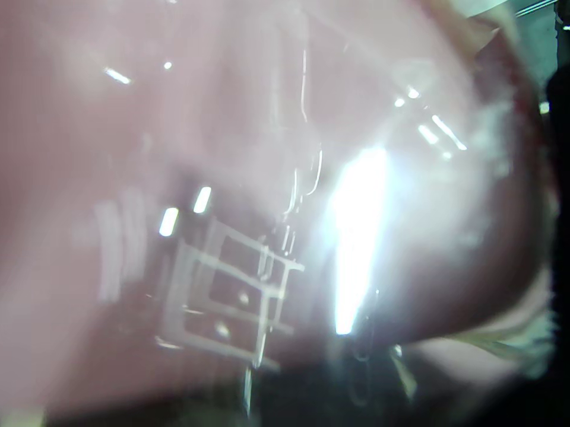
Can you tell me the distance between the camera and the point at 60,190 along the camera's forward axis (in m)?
0.131

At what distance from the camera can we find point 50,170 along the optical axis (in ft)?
0.431

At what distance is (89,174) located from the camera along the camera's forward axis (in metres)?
0.136

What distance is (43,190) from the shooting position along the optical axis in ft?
0.424
